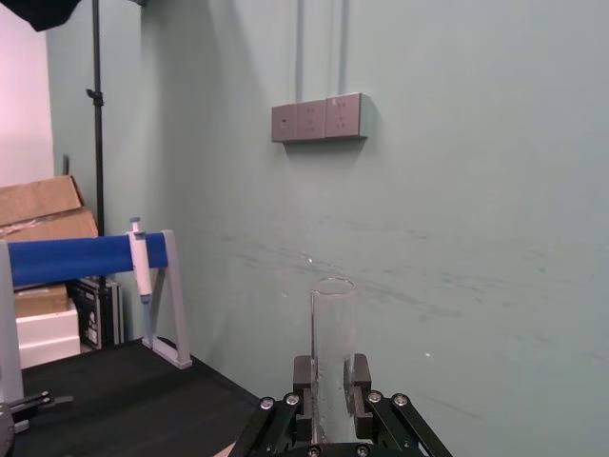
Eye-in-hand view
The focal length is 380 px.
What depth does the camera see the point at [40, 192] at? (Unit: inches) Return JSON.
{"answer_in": 63.2}
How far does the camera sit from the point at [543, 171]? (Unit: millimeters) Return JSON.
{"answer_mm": 588}
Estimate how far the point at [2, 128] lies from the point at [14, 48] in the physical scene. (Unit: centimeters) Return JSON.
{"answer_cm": 48.1}
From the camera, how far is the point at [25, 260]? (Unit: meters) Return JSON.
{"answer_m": 0.581}
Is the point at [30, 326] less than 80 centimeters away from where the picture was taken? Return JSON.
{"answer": false}
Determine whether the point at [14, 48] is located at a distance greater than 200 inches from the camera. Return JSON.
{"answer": false}
